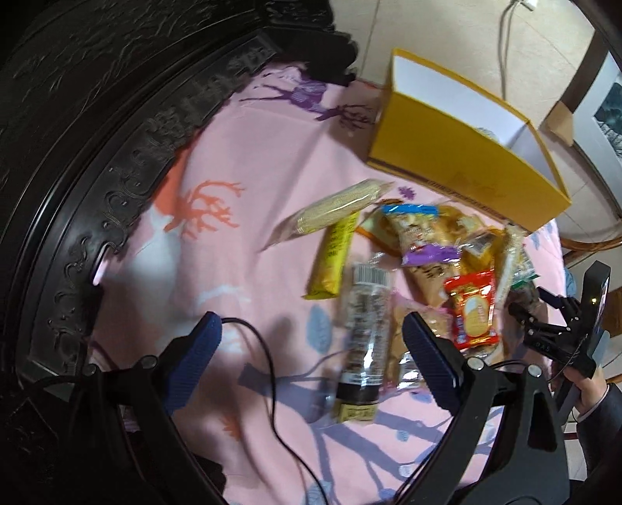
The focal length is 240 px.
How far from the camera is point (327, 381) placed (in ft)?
0.645

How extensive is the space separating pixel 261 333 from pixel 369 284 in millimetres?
109

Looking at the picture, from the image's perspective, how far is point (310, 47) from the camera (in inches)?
13.36

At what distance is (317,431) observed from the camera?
0.174 metres

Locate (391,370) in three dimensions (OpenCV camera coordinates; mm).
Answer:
(73, 111, 187)

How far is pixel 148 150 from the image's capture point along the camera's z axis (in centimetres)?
19.1

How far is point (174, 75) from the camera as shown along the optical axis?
0.198 metres

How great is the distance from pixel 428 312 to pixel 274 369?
155mm

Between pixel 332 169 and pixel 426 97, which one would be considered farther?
pixel 426 97

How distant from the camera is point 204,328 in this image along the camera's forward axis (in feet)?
0.307

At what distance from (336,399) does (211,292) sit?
0.145 metres

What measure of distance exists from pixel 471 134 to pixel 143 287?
1.295 ft

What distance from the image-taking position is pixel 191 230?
22.4 centimetres

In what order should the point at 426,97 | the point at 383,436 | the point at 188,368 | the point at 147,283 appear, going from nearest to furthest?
the point at 188,368 < the point at 383,436 < the point at 147,283 < the point at 426,97

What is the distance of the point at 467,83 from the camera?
29.1 centimetres

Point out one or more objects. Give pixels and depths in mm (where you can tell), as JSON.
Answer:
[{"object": "open yellow box", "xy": [462, 171], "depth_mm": 249}, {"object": "pale corn-like pack", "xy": [334, 205], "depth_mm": 221}, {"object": "black cable", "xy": [273, 383]}, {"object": "yellow bar", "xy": [334, 256], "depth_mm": 226}, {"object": "red packet", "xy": [474, 310], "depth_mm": 204}, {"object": "pink deer-print cloth", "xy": [241, 162], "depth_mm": 290}]

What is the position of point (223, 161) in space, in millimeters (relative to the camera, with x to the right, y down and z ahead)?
(-113, -112, 282)

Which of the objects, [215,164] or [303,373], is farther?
[215,164]
